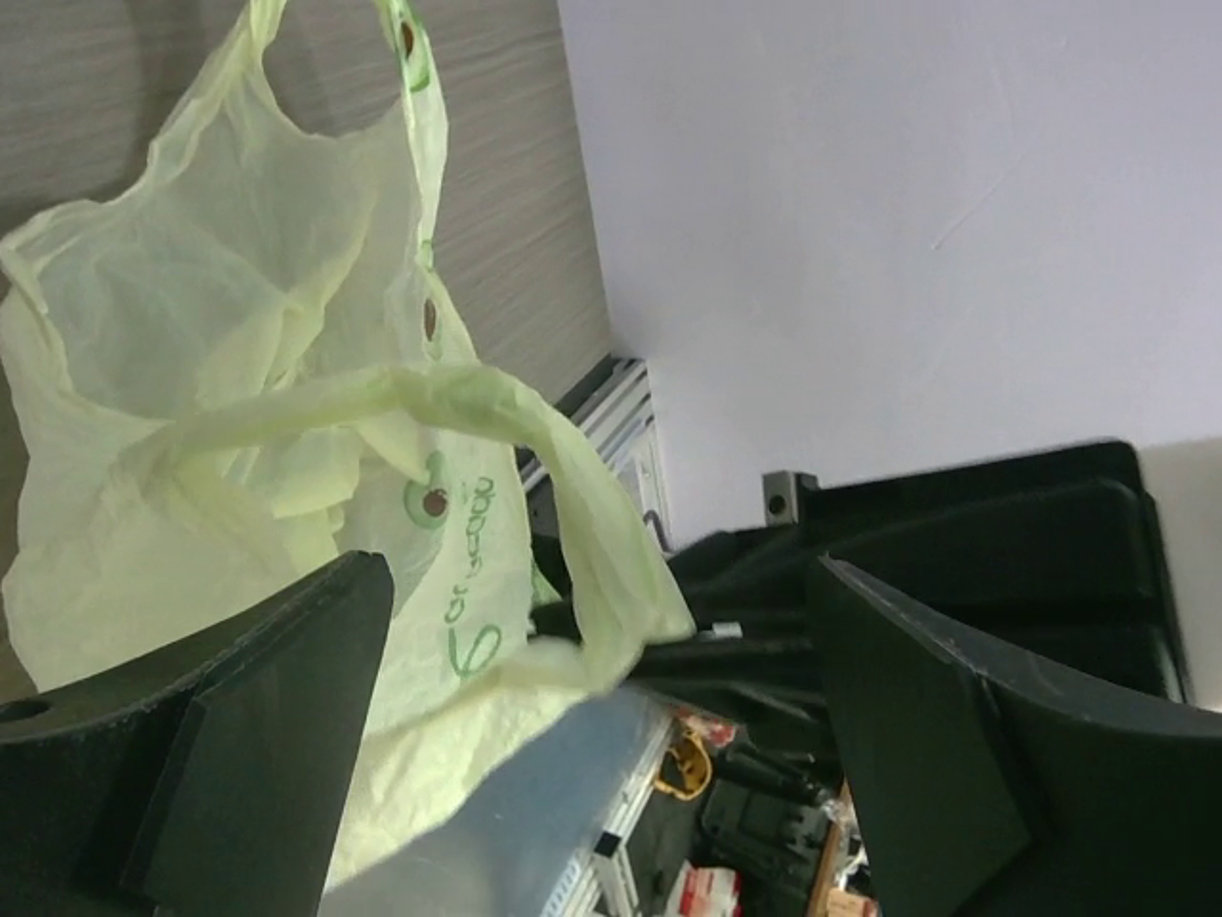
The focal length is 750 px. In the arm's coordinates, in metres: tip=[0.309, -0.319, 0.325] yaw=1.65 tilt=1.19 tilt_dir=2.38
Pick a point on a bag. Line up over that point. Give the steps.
Bag: pixel (163, 300)
Spot straight below the gripper: (596, 554)
Error right in the image ~ 0.099 m (as if seen from straight overhead; perspective puts the point's pixel left of the landing spot)
Error up in the image ~ 0.049 m
Image right, in the arm's axes = (cos(yaw), sin(yaw)) = (cos(1.65), sin(1.65)) = (-0.079, 0.997)
Image up, in the arm's axes = (-sin(yaw), cos(yaw)) = (-0.997, -0.079)
Move = error right * image right + error up * image up = 0.099 * (-0.079, 0.997) + 0.049 * (-0.997, -0.079) = (-0.057, 0.095) m
Goal = tip + move = (0.309, -0.319) + (-0.057, 0.095) = (0.252, -0.224) m
Distance to move = sqrt((-0.057)**2 + 0.095**2) = 0.111 m
Lined up before moving (within 0.02 m)? 0.111 >= 0.02, so no
